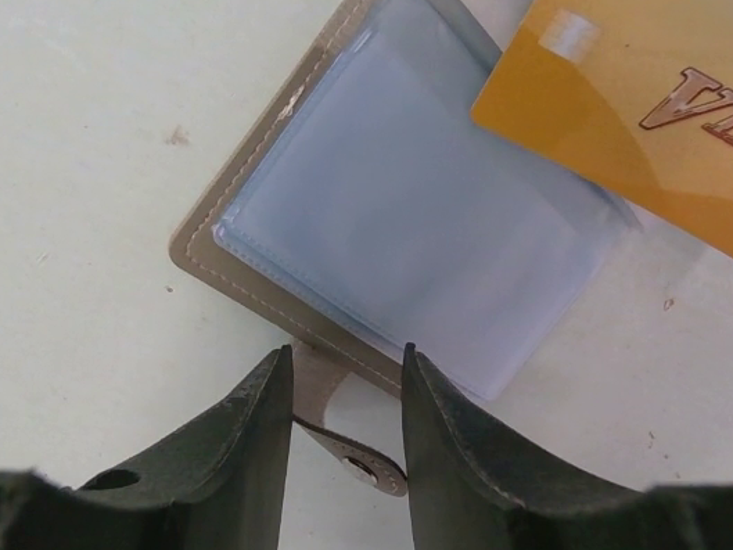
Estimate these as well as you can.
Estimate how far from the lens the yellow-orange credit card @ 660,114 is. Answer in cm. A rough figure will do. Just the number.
13
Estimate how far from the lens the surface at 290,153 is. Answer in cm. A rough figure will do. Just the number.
13
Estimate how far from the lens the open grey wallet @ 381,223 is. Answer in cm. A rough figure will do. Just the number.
14
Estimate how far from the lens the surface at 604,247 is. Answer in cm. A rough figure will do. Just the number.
17
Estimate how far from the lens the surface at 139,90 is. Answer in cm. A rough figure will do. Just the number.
13
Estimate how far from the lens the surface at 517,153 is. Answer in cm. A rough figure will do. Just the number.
15
